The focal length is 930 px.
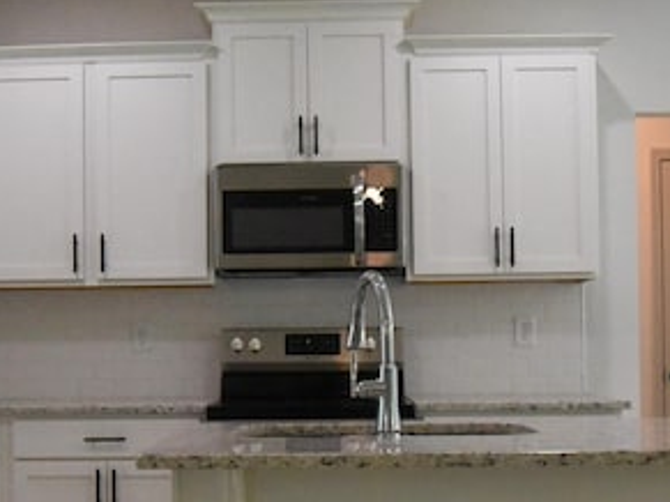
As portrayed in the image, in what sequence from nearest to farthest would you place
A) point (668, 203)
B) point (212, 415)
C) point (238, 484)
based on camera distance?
point (238, 484), point (212, 415), point (668, 203)

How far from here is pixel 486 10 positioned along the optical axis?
4.18m

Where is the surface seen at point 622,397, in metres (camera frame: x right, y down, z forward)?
(1.24, 0.64, 4.06)

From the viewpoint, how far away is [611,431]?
2.06m

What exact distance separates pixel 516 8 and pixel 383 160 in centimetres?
101

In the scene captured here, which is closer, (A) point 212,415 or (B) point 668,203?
(A) point 212,415

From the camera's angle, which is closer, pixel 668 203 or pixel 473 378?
pixel 473 378

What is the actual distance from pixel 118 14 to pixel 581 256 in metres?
2.23

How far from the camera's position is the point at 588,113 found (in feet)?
12.5

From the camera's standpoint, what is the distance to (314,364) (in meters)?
3.86

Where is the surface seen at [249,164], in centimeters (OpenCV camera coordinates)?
(-34, -34, 371)

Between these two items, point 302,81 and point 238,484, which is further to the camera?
point 302,81

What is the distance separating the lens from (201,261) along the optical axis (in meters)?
3.72

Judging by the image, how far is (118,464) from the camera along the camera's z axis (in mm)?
3429

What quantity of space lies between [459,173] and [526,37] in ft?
1.93

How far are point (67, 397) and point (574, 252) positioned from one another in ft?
7.24

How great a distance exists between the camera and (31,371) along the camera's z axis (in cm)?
398

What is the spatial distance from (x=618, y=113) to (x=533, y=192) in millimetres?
671

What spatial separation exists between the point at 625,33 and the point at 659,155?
4.49 ft

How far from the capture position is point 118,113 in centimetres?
379

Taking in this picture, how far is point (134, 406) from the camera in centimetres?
346

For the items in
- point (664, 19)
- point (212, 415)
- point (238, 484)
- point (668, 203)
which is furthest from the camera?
point (668, 203)

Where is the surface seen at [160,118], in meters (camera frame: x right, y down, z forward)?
(-0.71, -0.53, 3.79)
